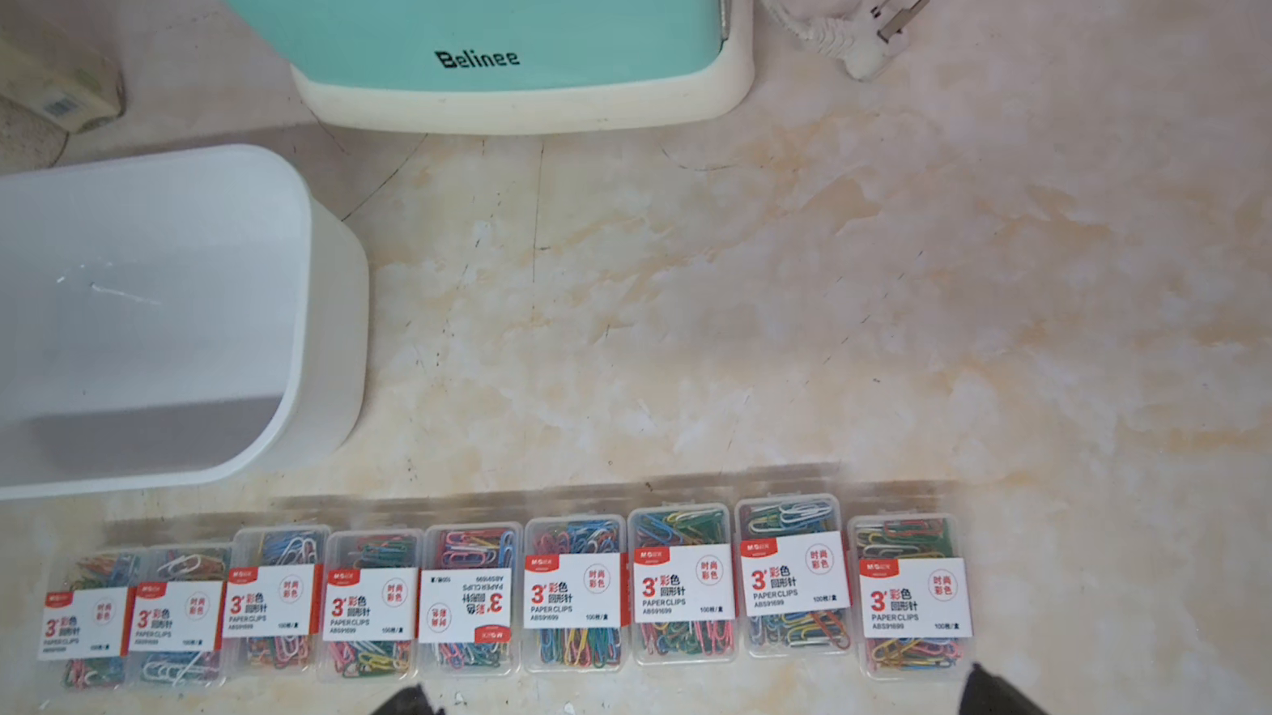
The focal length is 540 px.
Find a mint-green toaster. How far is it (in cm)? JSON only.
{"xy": [460, 34], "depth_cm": 27.1}
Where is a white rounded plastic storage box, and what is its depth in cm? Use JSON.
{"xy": [152, 291], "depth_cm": 34.7}
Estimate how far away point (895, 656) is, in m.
0.253
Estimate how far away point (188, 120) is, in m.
0.371
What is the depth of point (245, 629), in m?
0.280
